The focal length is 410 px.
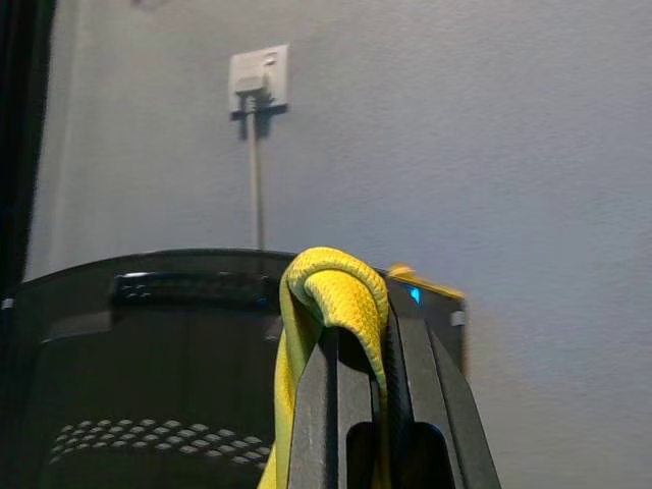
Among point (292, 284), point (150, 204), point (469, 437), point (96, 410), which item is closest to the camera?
point (469, 437)

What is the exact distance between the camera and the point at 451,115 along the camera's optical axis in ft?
1.49

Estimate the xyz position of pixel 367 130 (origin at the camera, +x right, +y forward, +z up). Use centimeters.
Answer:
(4.8, 48.2, 12.7)

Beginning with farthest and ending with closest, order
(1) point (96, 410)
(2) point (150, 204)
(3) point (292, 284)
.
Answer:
(2) point (150, 204) > (1) point (96, 410) > (3) point (292, 284)

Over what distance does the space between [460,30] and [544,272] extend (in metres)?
0.28

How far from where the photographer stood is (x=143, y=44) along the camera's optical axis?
62.8 cm

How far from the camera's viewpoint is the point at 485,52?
0.45 m

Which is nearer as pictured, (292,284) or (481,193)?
(292,284)

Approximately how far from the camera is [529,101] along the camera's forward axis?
43.0cm

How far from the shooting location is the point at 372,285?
86mm

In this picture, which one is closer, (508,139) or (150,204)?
(508,139)

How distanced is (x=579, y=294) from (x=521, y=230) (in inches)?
3.12

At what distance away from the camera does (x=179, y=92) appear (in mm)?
587

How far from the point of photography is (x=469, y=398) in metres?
0.07

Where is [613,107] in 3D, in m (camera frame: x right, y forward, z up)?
(0.282, 0.403, 0.130)

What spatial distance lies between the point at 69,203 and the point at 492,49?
0.62 meters

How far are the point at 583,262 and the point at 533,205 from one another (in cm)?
7.1

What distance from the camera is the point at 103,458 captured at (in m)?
0.35

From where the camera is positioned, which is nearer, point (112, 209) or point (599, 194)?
point (599, 194)

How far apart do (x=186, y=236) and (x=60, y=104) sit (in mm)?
345

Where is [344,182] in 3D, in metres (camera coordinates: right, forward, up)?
(0.022, 0.481, 0.066)

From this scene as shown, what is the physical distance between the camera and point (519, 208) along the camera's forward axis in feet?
1.37

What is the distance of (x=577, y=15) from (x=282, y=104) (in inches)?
13.25
